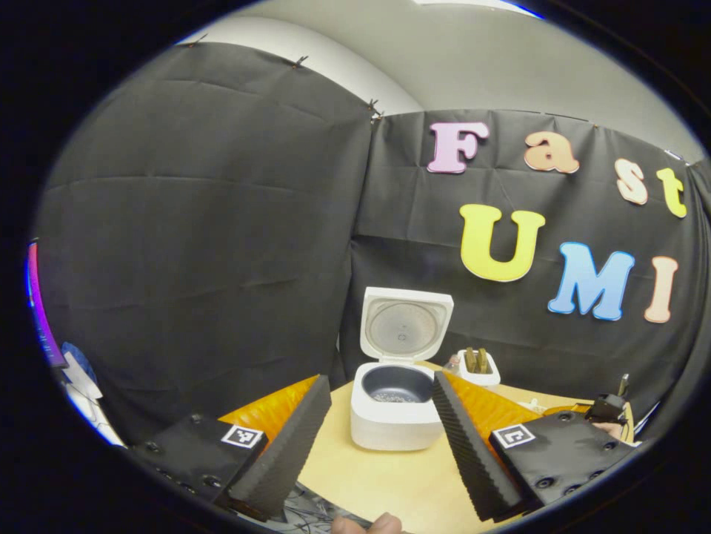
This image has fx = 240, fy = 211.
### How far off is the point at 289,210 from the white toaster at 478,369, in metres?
About 0.958 metres.

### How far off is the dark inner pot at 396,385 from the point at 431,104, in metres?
About 3.381 metres.

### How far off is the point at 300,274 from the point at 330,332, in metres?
About 0.394 metres.

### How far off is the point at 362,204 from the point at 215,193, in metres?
About 0.779 metres.

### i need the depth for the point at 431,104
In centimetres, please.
About 229.9 centimetres.

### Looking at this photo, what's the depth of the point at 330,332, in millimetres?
About 1149 millimetres.

